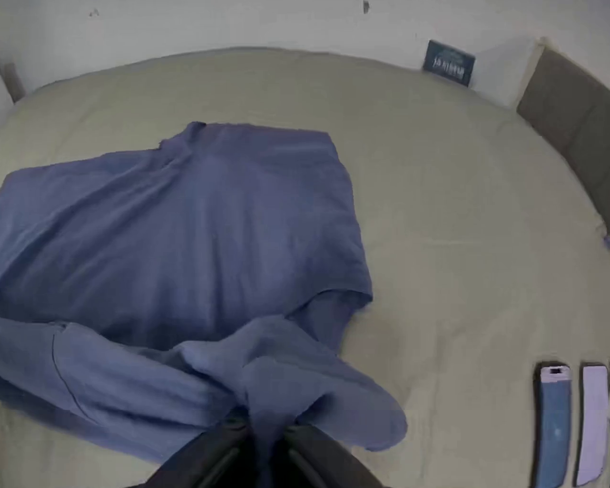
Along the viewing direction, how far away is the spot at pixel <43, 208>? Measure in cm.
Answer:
26 centimeters from the camera.
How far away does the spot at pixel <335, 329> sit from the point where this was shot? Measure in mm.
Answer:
Approximately 215 millimeters.
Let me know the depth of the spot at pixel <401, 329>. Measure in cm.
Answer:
That's 22 centimeters.
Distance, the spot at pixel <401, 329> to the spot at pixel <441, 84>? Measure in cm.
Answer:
The distance is about 81 centimeters.
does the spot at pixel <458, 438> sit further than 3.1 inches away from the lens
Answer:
Yes.
